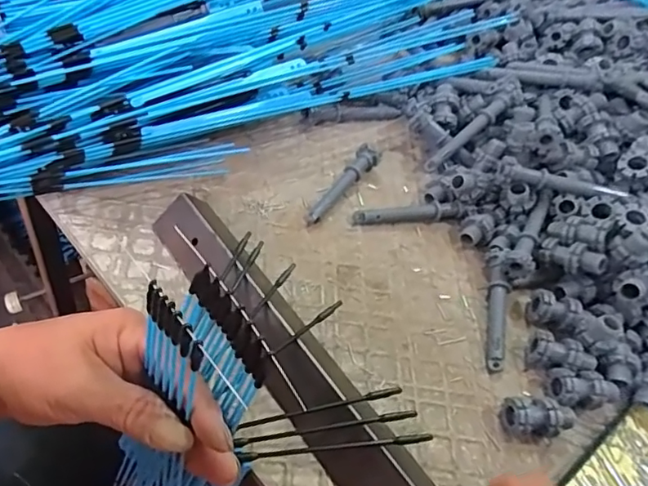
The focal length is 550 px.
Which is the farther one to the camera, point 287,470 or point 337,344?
point 337,344

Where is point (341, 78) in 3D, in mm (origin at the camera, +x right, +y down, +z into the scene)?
(11, -149, 524)

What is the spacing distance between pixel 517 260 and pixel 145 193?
0.276 metres

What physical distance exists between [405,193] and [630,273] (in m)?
0.161

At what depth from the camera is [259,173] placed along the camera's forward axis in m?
0.458

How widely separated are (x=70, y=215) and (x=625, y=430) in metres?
0.399

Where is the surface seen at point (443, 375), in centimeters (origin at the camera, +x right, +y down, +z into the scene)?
(7.4, 8.8, 38.3)

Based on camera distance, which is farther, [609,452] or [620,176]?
[620,176]

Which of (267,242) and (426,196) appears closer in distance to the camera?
(267,242)

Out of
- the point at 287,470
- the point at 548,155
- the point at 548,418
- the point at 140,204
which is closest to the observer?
the point at 287,470

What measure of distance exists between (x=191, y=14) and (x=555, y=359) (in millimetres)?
366

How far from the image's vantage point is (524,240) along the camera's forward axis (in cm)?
43.2

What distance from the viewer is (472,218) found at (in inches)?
17.86

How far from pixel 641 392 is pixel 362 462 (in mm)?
195

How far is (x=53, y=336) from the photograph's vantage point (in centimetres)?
24.5

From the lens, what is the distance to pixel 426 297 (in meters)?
0.420

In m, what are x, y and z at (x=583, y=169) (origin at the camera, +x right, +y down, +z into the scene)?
(0.190, -0.055, 0.475)

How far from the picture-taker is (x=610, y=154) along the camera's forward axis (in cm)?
48.5

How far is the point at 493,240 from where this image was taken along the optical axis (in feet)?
1.482

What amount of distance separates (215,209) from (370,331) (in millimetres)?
148

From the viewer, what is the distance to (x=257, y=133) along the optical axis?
488 mm

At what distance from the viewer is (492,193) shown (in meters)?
0.463

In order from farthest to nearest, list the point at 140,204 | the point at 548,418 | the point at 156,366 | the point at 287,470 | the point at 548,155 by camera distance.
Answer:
the point at 548,155
the point at 140,204
the point at 548,418
the point at 287,470
the point at 156,366
